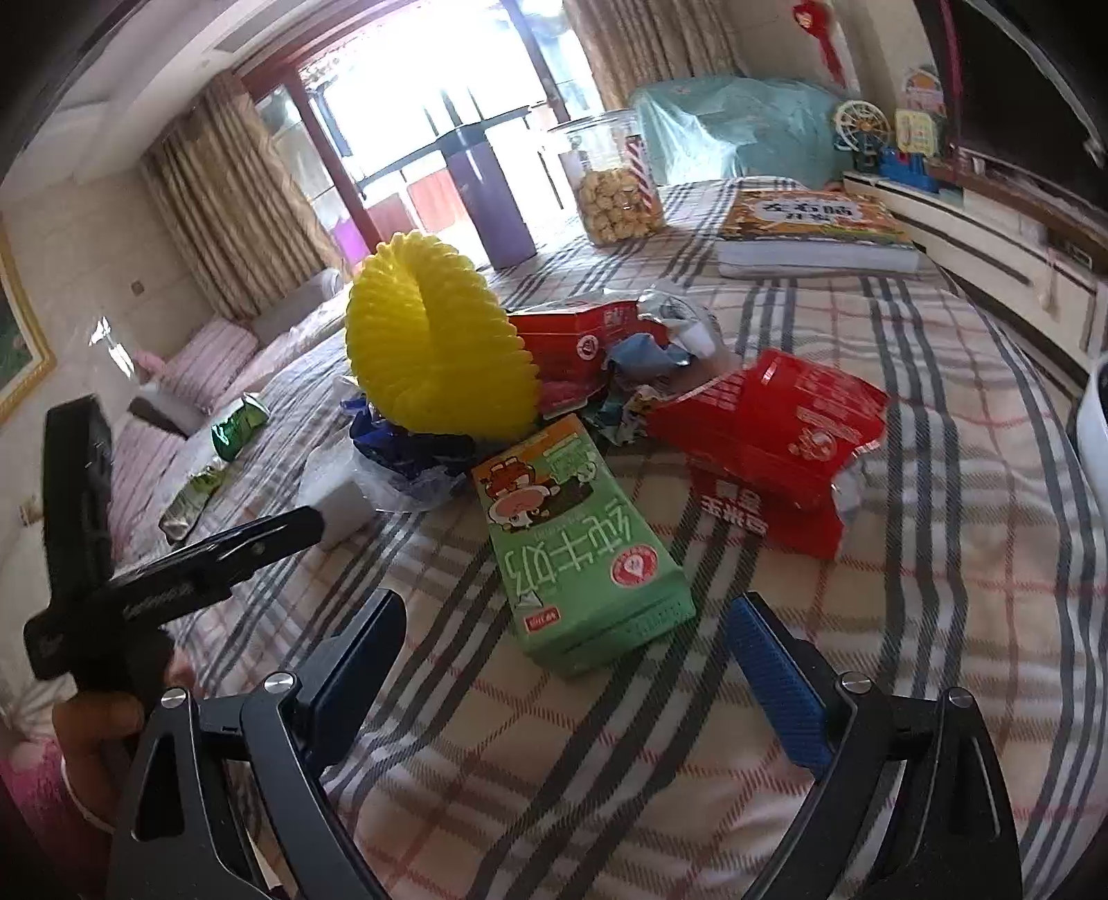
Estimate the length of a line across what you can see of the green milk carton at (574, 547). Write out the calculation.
Actual span ≈ 4.7 cm
Endpoints: (504, 589), (637, 511)
Apparent span = √((637 − 504)² + (589 − 511)²) = 154 px
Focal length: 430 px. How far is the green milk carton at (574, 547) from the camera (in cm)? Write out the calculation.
Depth = focal length × actual span ÷ apparent span = 430 × 4.7 ÷ 154 = 13.1 cm
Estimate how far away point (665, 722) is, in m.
0.11
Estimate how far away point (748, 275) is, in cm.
26.6
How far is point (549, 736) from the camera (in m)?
0.11
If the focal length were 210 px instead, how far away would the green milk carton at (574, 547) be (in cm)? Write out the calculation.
Depth = focal length × actual span ÷ apparent span = 210 × 4.7 ÷ 154 = 6.4 cm
